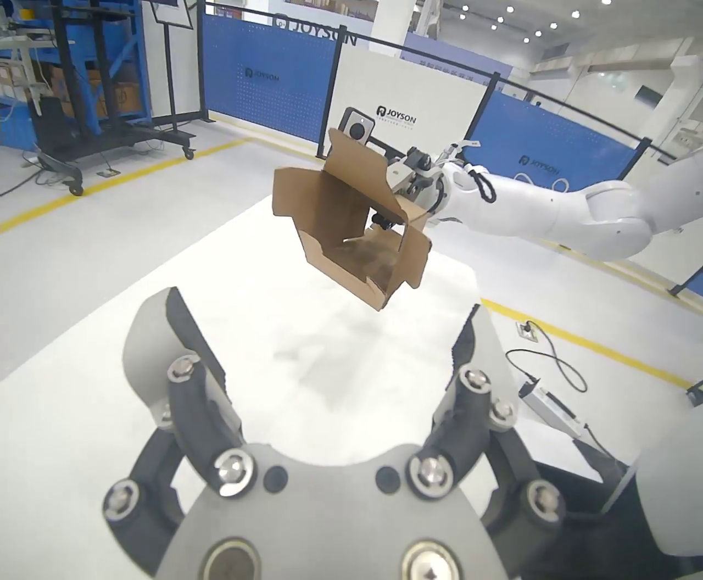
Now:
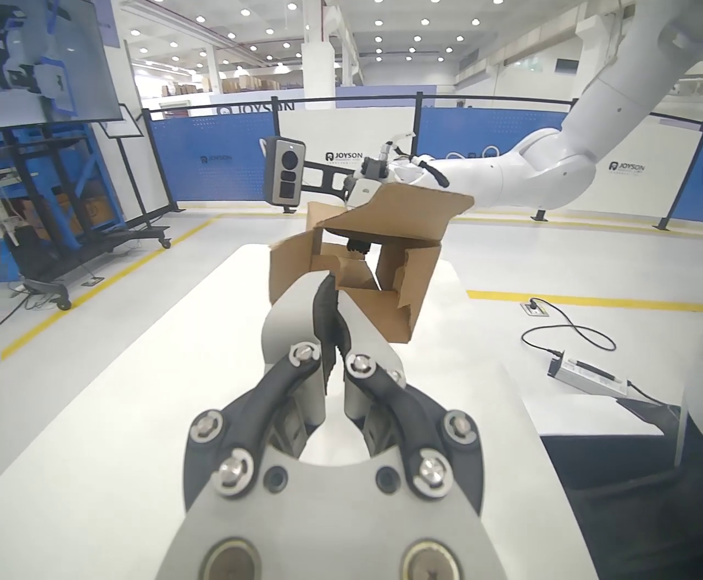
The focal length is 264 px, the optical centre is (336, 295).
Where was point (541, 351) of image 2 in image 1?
[519, 372]
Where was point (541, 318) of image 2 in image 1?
[530, 342]
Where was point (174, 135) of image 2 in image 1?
[222, 36]
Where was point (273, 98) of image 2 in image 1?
[342, 27]
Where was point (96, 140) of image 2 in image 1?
[143, 21]
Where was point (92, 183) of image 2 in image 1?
[127, 67]
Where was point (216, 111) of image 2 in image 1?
[272, 21]
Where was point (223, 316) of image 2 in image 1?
[252, 261]
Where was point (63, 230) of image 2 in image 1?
[87, 111]
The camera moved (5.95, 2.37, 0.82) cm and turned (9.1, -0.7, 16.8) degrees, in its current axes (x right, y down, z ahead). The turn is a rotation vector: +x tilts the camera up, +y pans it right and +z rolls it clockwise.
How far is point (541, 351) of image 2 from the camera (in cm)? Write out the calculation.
Same point in image 1: (519, 372)
Lens distortion: too large to triangulate
Estimated depth ≈ 124.5 cm
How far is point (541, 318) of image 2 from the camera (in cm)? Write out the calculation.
Same point in image 1: (530, 342)
Lens distortion: too large to triangulate
Estimated depth ≈ 145.3 cm
